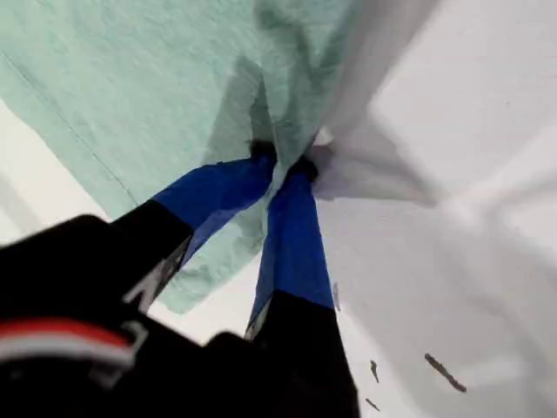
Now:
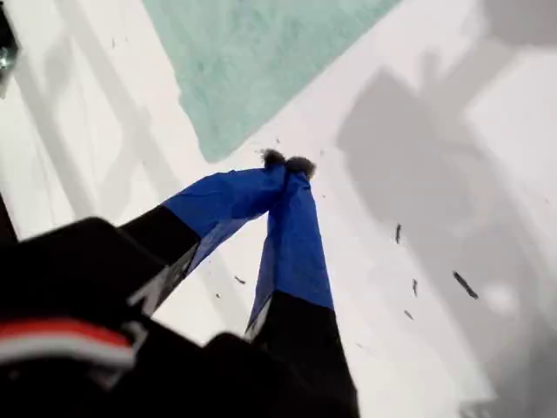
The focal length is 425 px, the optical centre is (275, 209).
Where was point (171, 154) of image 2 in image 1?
[42, 208]
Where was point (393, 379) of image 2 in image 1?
out of view
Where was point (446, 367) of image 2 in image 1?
out of view
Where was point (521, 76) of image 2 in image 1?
[430, 77]
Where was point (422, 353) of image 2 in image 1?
out of view
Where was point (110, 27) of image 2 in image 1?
out of view
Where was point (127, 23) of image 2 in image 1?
out of view
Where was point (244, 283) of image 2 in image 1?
hidden
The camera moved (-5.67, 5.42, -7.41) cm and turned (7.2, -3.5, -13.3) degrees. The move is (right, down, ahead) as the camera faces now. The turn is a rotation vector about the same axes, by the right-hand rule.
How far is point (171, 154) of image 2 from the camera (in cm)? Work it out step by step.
Same point in image 1: (42, 208)
Lens distortion: small
With the camera's turn undone = (42, 208) rotated by (-7.2, 3.5, 13.3) degrees = (75, 211)
Disparity in x = 75 - 171 = -96 px
Pixels from centre = 75 - 275 = -200 px
Depth = (focal length * move right - pixels from centre * move ahead) / disparity = (425 * (-5.67) - (-200) * (-7.41)) / (-96) = (-2409.75 - 1482) / (-96) = -3891.75 / (-96) = 40.5 cm
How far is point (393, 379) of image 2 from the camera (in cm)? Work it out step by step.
Same point in image 1: out of view, so can't triangulate
Estimated depth ~ 28.5 cm
